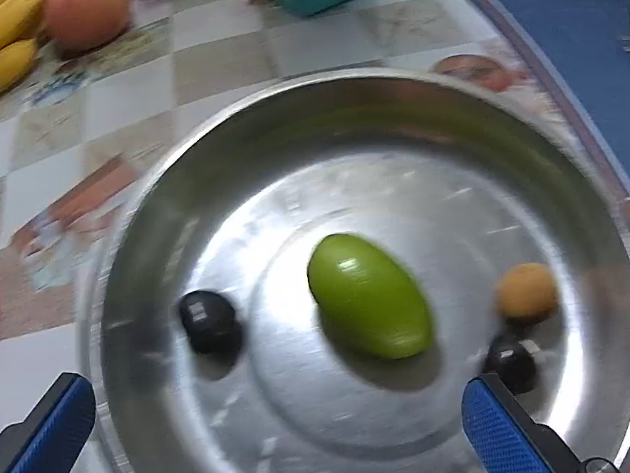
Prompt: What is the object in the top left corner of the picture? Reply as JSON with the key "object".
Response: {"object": "bananas"}

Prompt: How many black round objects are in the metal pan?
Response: Two black objects

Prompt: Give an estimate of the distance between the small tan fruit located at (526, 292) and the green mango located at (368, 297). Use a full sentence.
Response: Measured point to point, the small tan fruit located at (526, 292) and the green mango located at (368, 297) are 0.067 m apart.

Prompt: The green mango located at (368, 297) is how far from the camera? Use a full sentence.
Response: The z-distance from the camera to the green mango located at (368, 297) is 0.154 m.

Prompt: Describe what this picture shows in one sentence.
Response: A round metal pan holding a green mango-like fruit and some smaller dark and tan round items sits on a patterned tablecloth, with the blue tips of a gripper at the bottom edge.

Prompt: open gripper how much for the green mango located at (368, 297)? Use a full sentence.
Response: The width of the green mango located at (368, 297) is 0.038 m.

